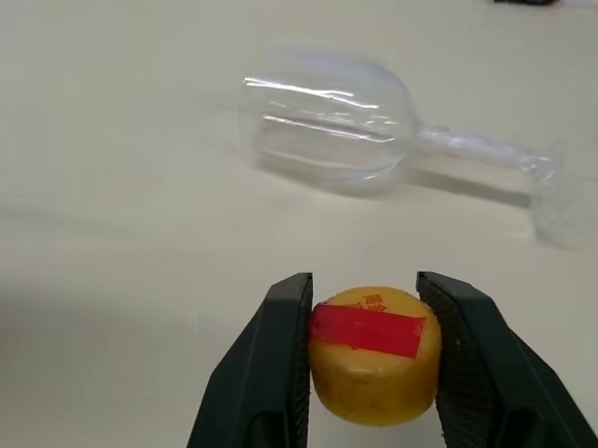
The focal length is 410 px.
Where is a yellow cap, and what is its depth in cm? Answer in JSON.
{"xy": [373, 353], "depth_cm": 7.4}
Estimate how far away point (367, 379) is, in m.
0.072
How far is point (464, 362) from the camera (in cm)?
7.0
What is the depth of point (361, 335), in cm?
7.6
